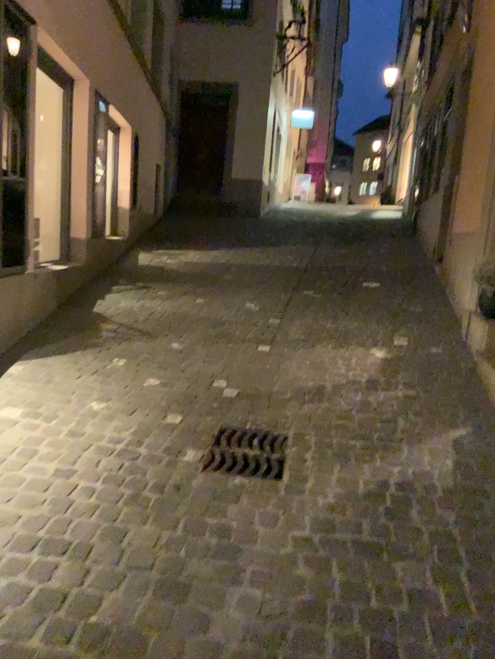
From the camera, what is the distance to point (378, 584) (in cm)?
179

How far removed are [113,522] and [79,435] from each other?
2.34 feet

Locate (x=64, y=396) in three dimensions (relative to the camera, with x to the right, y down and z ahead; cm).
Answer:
(-101, 41, 304)

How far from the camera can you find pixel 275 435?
284 centimetres

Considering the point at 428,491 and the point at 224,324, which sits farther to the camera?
the point at 224,324

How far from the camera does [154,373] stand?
348 cm

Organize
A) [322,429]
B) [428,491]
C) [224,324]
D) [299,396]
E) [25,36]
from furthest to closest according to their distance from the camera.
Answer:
[224,324] → [25,36] → [299,396] → [322,429] → [428,491]

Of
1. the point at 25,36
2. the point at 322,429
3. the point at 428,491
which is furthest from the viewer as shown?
the point at 25,36

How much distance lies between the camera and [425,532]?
2057 mm

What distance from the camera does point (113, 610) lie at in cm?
163

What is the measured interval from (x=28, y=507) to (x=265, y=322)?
2831mm

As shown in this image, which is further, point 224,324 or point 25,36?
point 224,324

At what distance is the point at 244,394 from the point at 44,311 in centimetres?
184

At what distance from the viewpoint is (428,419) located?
2969mm

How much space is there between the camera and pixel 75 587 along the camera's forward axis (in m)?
1.71

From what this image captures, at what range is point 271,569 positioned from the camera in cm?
184

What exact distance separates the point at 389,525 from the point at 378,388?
1367mm

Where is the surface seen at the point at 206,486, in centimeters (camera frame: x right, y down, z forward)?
(-17, 69, 232)

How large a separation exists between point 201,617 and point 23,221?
2.80 metres

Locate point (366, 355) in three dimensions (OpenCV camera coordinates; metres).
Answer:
(0.86, 0.24, 3.94)

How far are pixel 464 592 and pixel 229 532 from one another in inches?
31.9

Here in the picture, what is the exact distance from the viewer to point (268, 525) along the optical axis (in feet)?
6.83
